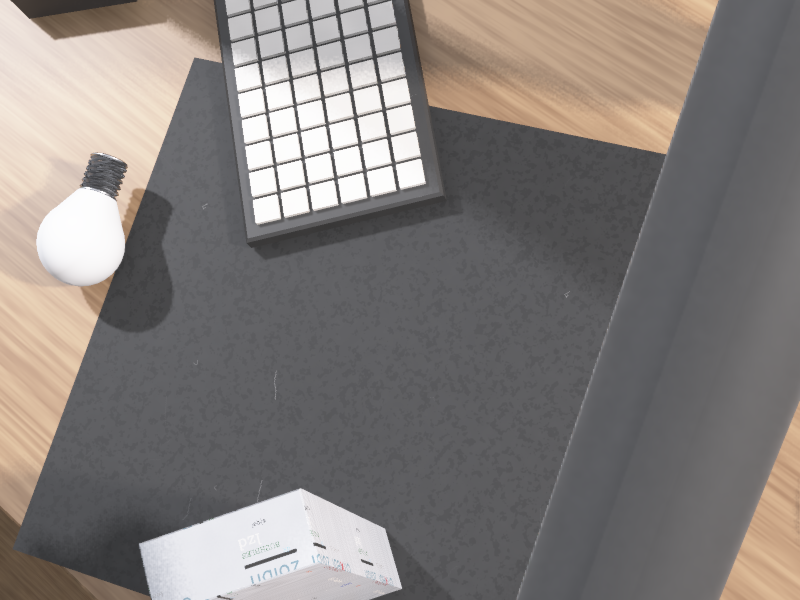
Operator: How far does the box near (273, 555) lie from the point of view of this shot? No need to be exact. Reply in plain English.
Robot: Maybe 62 centimetres.
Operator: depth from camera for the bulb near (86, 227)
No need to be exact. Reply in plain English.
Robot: 82 centimetres from the camera.
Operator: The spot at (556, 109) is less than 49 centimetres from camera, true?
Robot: no
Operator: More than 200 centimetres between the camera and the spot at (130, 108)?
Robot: no
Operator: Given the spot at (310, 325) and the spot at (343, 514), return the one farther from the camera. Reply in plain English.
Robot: My answer is the spot at (310, 325).
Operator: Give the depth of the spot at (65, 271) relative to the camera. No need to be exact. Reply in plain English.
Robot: 83 centimetres.
